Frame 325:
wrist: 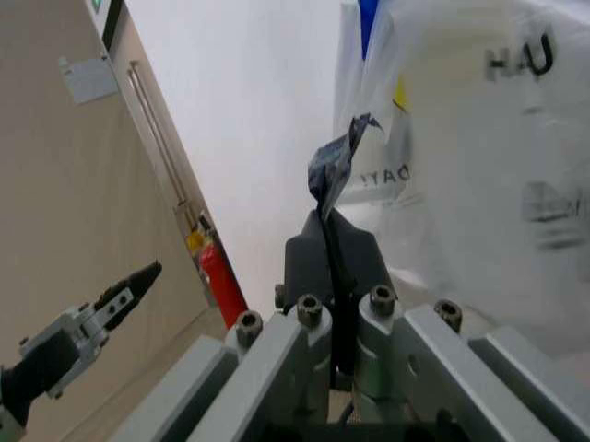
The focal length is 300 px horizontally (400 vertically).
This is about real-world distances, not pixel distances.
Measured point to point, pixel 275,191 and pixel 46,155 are 6.1 feet apart.
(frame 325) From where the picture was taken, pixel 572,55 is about 1.0 feet away.
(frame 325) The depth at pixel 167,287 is 7.2 feet.
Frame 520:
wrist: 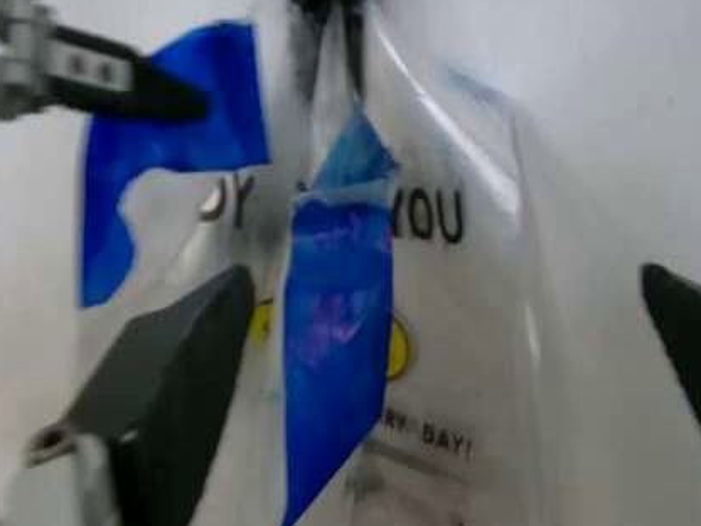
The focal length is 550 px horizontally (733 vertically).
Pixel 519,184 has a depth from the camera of 1.2 feet.
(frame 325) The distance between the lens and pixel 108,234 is 6.6 feet.
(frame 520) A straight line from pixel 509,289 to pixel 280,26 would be 0.8 feet long.
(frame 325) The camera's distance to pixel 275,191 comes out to 2.5 feet.
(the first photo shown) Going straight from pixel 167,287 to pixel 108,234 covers 1.6 feet.
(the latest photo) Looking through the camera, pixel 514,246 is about 1.2 feet away.
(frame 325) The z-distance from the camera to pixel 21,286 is 5.6 feet.
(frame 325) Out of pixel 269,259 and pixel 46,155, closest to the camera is pixel 269,259.
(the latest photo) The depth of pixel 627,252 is 1.3 feet.
